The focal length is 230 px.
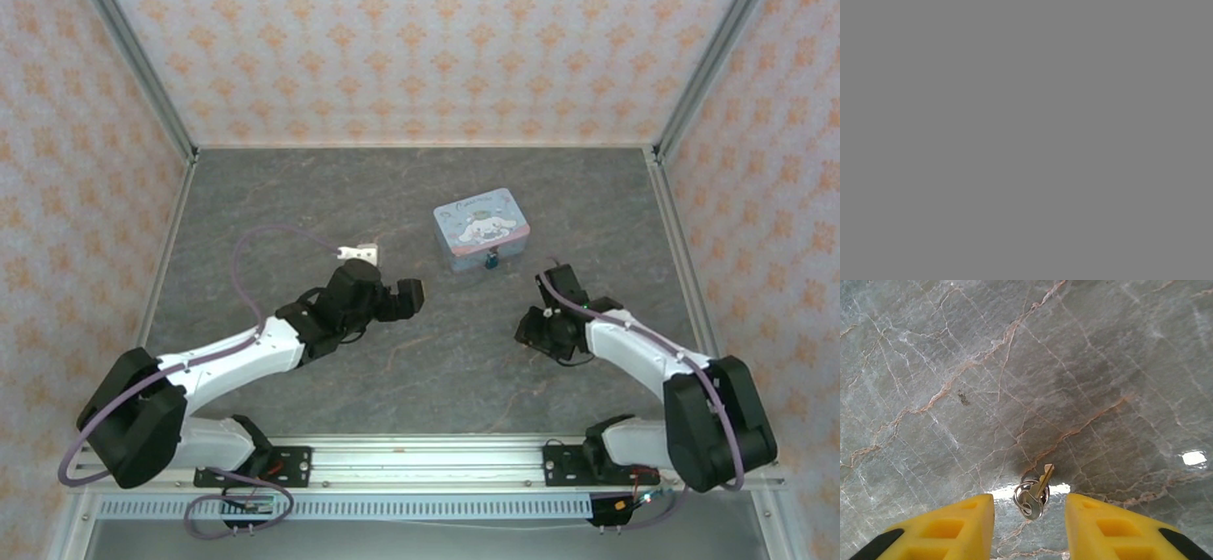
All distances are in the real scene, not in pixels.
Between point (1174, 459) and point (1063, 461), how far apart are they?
0.042 metres

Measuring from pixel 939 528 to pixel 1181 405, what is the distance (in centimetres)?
9.1

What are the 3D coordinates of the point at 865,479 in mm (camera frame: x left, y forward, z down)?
(101, 139, 38)

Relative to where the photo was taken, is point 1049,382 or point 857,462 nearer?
point 1049,382

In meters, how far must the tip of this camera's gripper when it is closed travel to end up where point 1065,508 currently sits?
0.016

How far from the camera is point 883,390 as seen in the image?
11.9 cm

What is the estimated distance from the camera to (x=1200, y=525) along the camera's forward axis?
0.286 ft

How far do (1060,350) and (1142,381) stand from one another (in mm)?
32

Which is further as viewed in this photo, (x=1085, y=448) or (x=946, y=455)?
(x=946, y=455)

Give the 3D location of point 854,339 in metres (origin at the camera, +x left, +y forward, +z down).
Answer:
(0.090, 0.116, -0.040)

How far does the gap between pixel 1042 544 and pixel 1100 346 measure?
0.312 ft

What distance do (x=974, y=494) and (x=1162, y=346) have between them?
10.5 centimetres

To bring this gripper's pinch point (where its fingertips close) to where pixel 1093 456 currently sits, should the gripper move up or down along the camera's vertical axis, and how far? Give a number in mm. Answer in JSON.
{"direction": "up", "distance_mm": 19}

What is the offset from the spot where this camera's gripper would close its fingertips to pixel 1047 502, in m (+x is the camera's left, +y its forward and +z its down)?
(-0.008, 0.012, 0.004)

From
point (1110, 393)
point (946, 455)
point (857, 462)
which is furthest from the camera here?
point (857, 462)

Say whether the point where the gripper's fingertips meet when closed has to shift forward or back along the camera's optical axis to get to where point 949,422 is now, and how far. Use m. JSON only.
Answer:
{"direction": "forward", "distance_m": 0.017}

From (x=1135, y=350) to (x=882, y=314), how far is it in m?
0.114

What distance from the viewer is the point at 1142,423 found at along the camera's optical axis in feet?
0.279

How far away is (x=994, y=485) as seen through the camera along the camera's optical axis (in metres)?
0.112

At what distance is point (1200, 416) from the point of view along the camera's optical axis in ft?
0.258

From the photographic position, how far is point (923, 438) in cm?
11.8

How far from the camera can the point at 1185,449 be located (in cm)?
8.3

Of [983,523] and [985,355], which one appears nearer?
[983,523]

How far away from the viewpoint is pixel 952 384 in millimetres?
105

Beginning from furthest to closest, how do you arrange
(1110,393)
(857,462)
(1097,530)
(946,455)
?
(857,462)
(946,455)
(1110,393)
(1097,530)

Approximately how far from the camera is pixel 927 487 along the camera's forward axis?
0.126 metres

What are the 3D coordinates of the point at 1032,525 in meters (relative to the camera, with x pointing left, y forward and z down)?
(-0.002, 0.111, 0.053)
